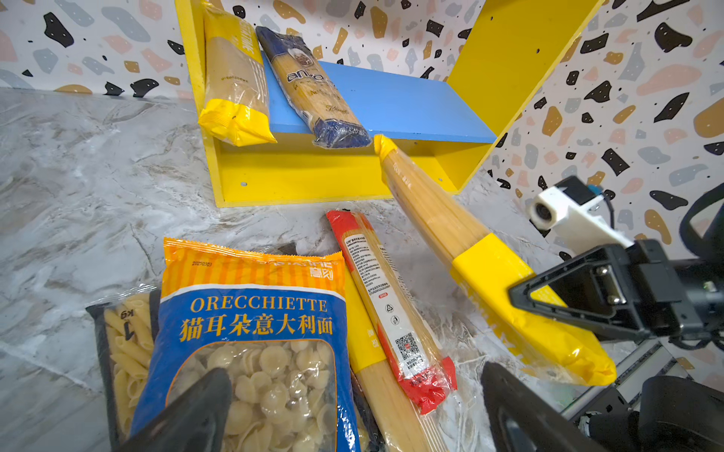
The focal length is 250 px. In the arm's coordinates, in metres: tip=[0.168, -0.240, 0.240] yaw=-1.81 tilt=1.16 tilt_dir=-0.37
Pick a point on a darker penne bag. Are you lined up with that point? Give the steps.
Darker penne bag: at (125, 340)
Spot straight below the gripper: (302, 424)
Error right in the image ≈ -0.165 m
Error up in the image ≈ 0.062 m
Image right, in the arm's axes = (cos(yaw), sin(yaw)) = (cos(-1.81), sin(-1.81)) = (-0.237, -0.972)
Image up, in the arm's axes = (-sin(yaw), cos(yaw)) = (0.972, -0.237)
Move = error right × image right + error up × image up = -0.165 × (-0.237, -0.972) + 0.062 × (0.972, -0.237) = (0.099, 0.146) m
Target = tip + move = (0.168, -0.240) + (0.099, 0.146) = (0.267, -0.094) m
Distance to move = √(0.099² + 0.146²) = 0.176 m
Lined up (within 0.02 m)? 0.176 ≥ 0.02, so no
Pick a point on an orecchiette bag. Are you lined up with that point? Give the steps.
Orecchiette bag: at (251, 332)
Spot straight below the gripper: (302, 424)
Error right in the image ≈ -0.052 m
Error up in the image ≈ 0.056 m
Image right, in the arm's axes = (cos(yaw), sin(yaw)) = (cos(-1.81), sin(-1.81)) = (-0.237, -0.972)
Image up, in the arm's axes = (-sin(yaw), cos(yaw)) = (0.972, -0.237)
Move = error right × image right + error up × image up = -0.052 × (-0.237, -0.972) + 0.056 × (0.972, -0.237) = (0.067, 0.037) m
Target = tip + move = (0.168, -0.240) + (0.067, 0.037) = (0.235, -0.203) m
Distance to move = √(0.067² + 0.037²) = 0.077 m
Lined up (within 0.02 m)? 0.077 ≥ 0.02, so no
